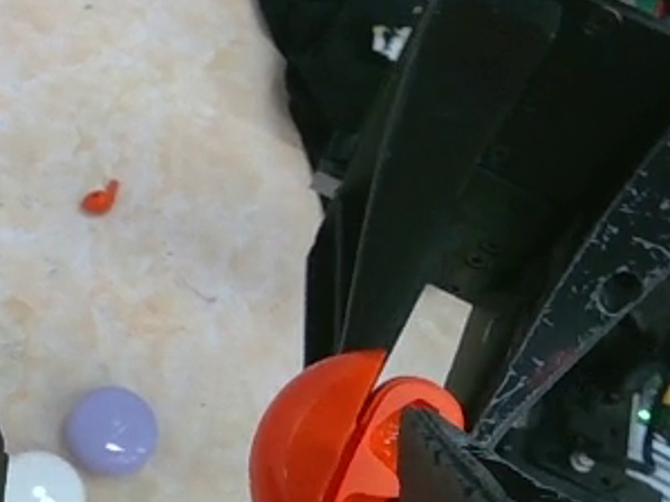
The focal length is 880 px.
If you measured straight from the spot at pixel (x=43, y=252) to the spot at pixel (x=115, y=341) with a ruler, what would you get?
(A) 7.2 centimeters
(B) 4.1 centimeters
(A)
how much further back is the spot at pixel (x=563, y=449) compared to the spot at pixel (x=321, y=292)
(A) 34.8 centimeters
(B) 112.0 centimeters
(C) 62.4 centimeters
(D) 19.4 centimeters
(A)
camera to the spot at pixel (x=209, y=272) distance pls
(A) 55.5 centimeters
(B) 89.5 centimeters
(A)
